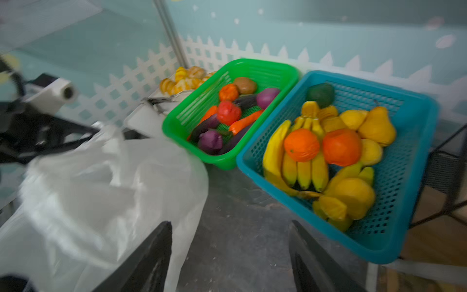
- Asked to hand over the left-hand one of the two as seen in the picture, which would you give, the yellow fruit at [377, 129] or the orange fruit at [300, 142]?
- The orange fruit
- If a list named the blue basket at [373, 237] as the compact one and the orange fruit at [300, 142] as the bulky one, would the list contain an error?
- Yes
- Poking the orange fruit at [300, 142] so it drifts away from the yellow fruit at [377, 129]: left or right side, as the camera sees it?
- Right
- If you moved each item into the custom-cut foam slot meant for the other, which would refuse to go in, the orange fruit at [300, 142] or the blue basket at [373, 237]?
- The blue basket
